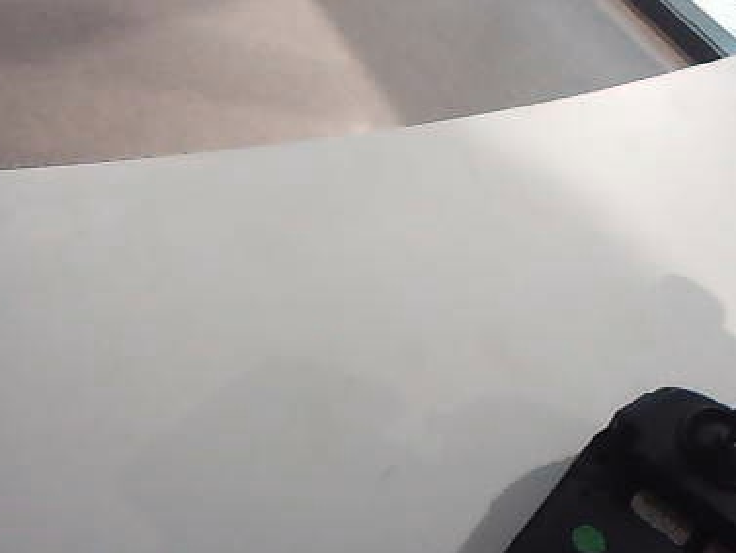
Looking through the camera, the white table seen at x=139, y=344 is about 32 centimetres away.
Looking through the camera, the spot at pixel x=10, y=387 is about 30 centimetres away.
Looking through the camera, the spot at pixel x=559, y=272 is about 39 centimetres away.
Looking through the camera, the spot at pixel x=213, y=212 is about 37 centimetres away.
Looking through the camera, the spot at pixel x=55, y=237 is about 35 centimetres away.
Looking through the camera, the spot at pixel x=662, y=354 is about 37 centimetres away.
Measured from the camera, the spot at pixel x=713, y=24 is 185 centimetres away.
